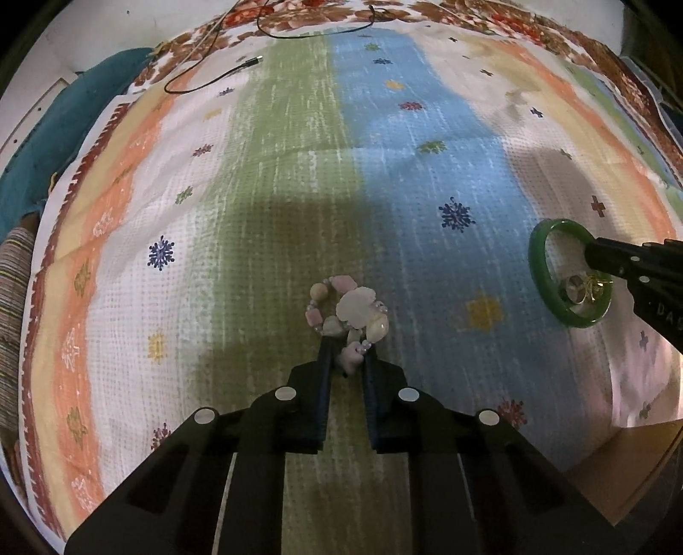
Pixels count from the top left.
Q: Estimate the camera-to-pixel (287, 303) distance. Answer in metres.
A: 0.128 m
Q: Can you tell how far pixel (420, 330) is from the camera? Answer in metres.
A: 0.121 m
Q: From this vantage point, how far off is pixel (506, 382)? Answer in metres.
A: 0.107 m
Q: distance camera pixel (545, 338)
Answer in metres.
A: 0.112 m
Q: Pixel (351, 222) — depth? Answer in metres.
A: 0.145 m
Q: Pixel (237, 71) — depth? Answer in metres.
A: 0.249 m
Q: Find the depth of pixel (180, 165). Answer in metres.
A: 0.184 m
